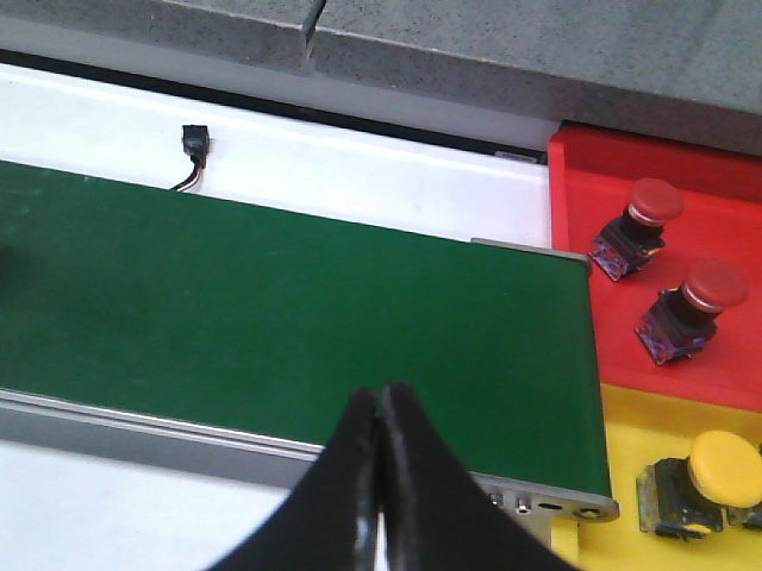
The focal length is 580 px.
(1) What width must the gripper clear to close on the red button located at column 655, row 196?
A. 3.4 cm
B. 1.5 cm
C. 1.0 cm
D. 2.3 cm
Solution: A
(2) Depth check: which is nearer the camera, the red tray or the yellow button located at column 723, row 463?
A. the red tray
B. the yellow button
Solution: B
